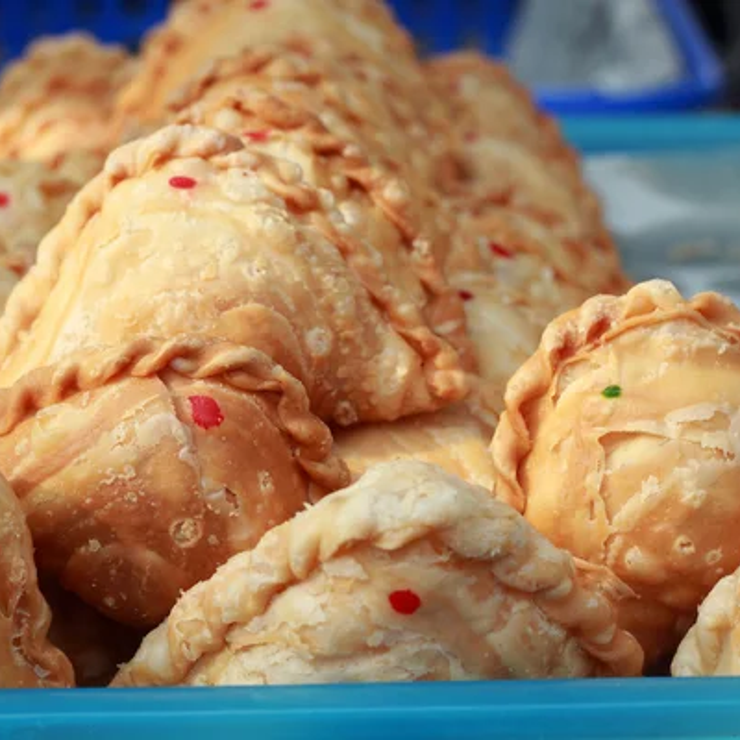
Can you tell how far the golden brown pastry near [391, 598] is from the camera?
It's roughly 47.7 cm from the lens.
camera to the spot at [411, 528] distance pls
Roughly 47.4 cm.
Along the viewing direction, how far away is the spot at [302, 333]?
Somewhere near 55.6 cm.
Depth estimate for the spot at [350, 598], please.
It's about 47.8 cm away.
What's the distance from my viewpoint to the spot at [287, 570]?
That's 48.2 cm.
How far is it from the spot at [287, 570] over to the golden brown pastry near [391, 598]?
About 2.0 cm, straight-line.
